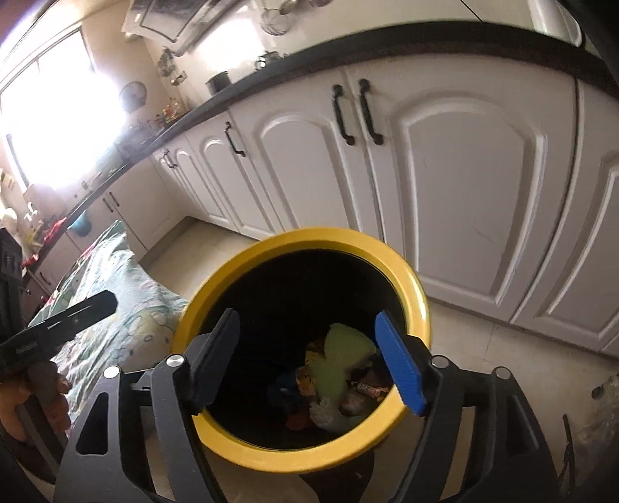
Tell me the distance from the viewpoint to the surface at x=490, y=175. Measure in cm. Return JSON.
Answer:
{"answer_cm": 29.1}
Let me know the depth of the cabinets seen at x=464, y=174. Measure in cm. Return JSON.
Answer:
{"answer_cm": 32.7}
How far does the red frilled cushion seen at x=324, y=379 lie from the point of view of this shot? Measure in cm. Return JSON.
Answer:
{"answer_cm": null}
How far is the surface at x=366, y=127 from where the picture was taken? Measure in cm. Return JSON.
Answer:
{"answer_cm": 39.0}
